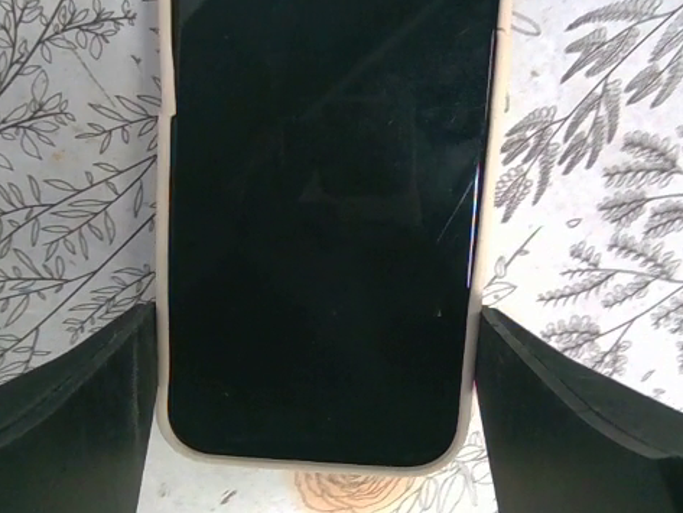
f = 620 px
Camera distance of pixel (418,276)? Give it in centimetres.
The camera is 14.7 cm from pixel (418,276).
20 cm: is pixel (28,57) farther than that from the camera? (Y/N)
N
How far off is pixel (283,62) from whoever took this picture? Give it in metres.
Around 0.137 m.
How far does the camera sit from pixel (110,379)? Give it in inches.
Somewhere near 4.3 in.
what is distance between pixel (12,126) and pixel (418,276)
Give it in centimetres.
Looks like 10.1 cm.
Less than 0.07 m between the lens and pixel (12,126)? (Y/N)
N
